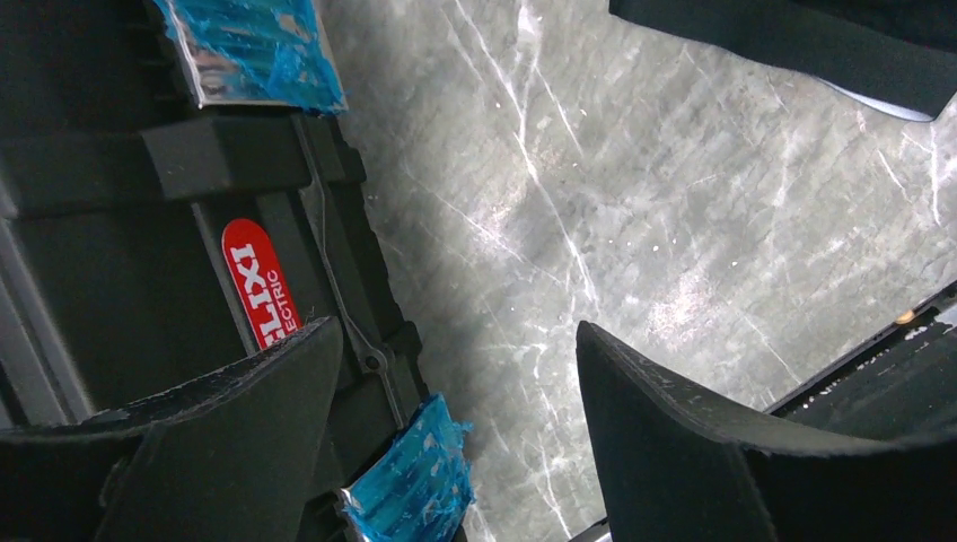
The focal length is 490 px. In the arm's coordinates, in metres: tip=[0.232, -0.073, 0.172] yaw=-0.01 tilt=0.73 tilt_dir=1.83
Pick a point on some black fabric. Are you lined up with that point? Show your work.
Black fabric: pixel (875, 45)
Spot straight below the gripper: (529, 256)
Offset right in the picture ~ 0.166 m
Offset up in the picture ~ 0.112 m
Picture right, in the arm's axes = (cos(yaw), sin(yaw)) = (cos(-0.01), sin(-0.01)) = (1.000, -0.010)
Picture up, in the arm's axes = (-sin(yaw), cos(yaw)) = (0.010, 1.000)
Move = offset right * picture right + offset up * picture up = 0.166 * (1.000, -0.010) + 0.112 * (0.010, 1.000) = (0.167, 0.110) m
Goal = tip + move = (0.232, -0.073) + (0.167, 0.110) = (0.399, 0.037) m
Length of the move = sqrt(0.167**2 + 0.110**2) = 0.200 m
Lined up (within 0.02 m)? 0.200 >= 0.02, so no
